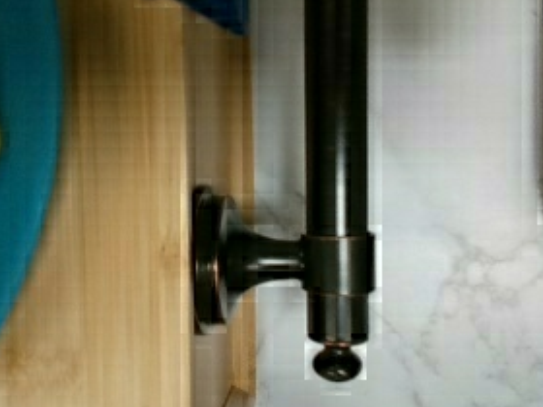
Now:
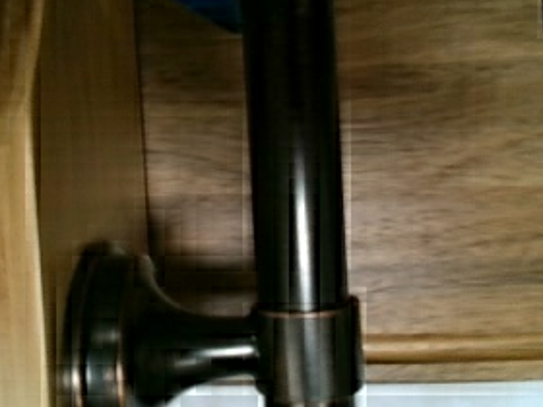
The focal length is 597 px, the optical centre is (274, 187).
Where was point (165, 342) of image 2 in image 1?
moved
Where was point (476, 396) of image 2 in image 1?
out of view
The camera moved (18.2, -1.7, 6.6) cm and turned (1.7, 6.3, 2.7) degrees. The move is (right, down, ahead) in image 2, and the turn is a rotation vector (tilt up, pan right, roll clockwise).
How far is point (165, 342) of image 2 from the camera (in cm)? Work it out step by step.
Match in image 1: it moved, so can't triangulate
Depth ~ 12.9 cm
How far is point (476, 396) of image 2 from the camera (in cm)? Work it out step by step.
Match in image 1: out of view, so can't triangulate
Depth ~ 21.9 cm
